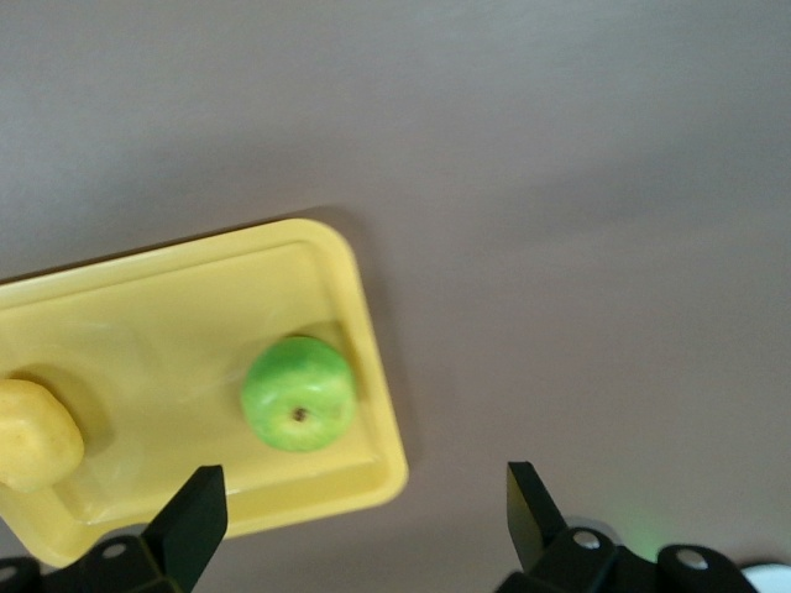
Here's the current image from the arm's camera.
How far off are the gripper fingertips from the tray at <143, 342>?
Roughly 27 cm.
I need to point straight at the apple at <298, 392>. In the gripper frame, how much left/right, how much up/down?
It's 6 cm to the left and 2 cm down.
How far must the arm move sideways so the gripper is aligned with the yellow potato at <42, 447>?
About 25 cm to the left.
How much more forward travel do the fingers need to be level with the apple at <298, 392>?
16 cm or so.
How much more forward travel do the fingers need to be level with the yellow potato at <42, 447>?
17 cm.
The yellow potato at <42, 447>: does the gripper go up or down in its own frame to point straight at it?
The gripper should go down.
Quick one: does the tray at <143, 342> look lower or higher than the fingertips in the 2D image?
In the 2D image, the tray at <143, 342> appears higher than the fingertips.
